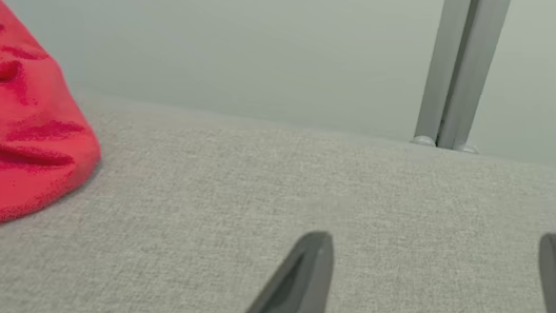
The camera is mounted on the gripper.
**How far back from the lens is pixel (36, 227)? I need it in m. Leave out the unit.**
0.273

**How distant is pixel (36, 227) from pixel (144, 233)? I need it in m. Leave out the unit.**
0.048

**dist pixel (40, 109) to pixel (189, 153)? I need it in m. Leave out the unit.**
0.080

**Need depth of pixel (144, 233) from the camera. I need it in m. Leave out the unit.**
0.271

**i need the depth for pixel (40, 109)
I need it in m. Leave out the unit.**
0.310

